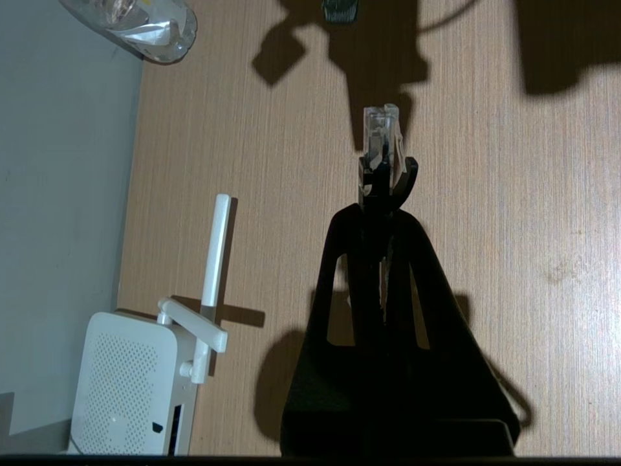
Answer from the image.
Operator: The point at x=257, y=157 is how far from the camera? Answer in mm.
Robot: About 398 mm.
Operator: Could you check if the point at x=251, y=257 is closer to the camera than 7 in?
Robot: No.
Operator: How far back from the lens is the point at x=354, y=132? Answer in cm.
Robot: About 35.3 cm.
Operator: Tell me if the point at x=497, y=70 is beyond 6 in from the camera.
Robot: Yes.
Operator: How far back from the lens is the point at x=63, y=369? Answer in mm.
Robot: About 399 mm.
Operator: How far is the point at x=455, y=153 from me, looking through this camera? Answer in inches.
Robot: About 12.4 in.
